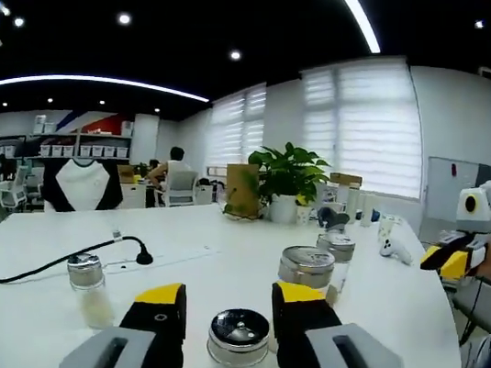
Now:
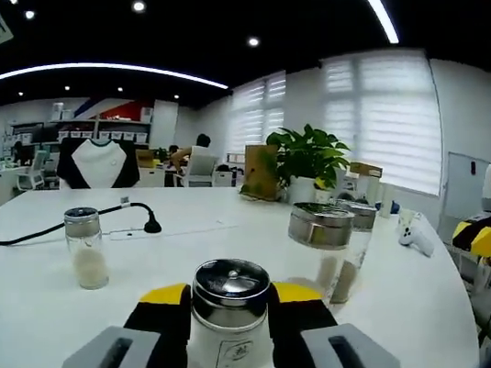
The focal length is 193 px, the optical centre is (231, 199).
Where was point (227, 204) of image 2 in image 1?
[212, 226]
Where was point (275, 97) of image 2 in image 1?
[255, 110]
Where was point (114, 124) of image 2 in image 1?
[95, 138]
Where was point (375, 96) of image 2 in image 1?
[355, 106]
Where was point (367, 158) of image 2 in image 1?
[347, 167]
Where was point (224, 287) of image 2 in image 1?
[232, 335]
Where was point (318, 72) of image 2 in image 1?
[298, 83]
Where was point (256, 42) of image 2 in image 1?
[238, 56]
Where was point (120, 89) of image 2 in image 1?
[102, 102]
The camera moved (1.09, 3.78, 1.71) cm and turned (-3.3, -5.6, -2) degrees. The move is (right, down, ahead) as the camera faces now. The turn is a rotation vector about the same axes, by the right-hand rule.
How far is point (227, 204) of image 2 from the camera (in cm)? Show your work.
Match in image 1: (212, 226)
Lens distortion: small
Without the rotation = (212, 226) rotated by (3.3, 5.6, 2) degrees = (230, 214)
Disparity in y = 214 − 204 = 10 px
Pixels from centre = 214 − 199 = 15 px
Depth = (focal length × move down − pixels from centre × move ahead) / disparity = (193 × 3.78 − 15 × 1.71) / 10 = (729.54 − 25.65) / 10 = 703.89 / 10 = 70.4 cm
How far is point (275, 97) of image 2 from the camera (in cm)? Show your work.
Match in image 1: (255, 110)
Lens distortion: too large to triangulate
Depth ≈ 299.7 cm
